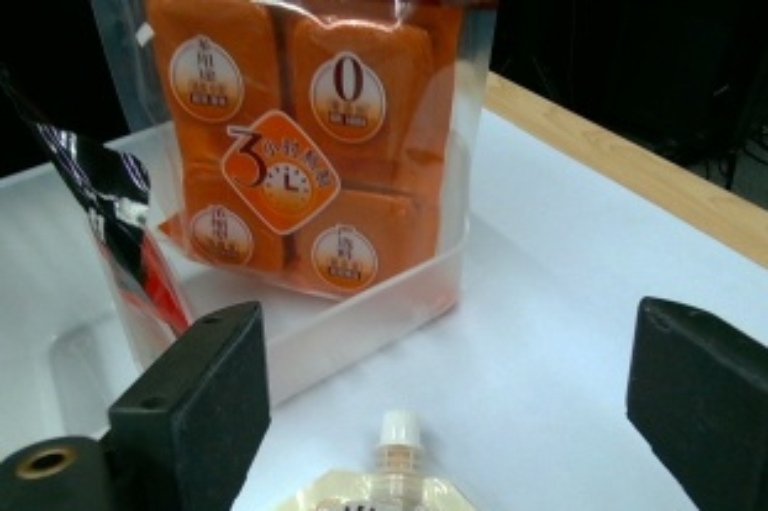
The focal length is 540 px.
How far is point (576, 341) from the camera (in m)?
0.276
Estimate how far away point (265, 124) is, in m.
0.249
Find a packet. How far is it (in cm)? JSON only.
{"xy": [319, 92], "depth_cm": 23.5}
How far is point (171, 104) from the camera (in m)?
0.257
